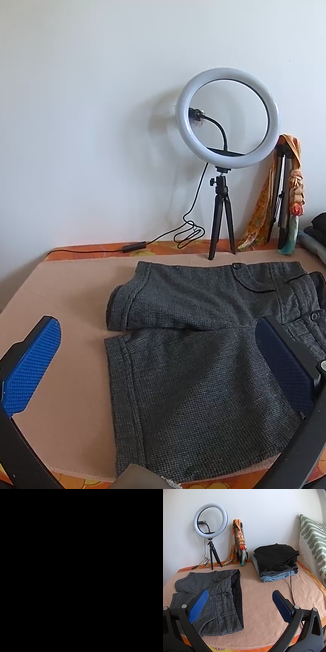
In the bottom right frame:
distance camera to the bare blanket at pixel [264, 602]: 11.7 inches
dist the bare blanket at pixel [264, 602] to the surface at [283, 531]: 22.8 inches
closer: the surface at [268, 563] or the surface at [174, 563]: The surface at [268, 563]
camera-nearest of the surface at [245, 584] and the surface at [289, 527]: The surface at [245, 584]
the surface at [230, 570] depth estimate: 18.0 inches
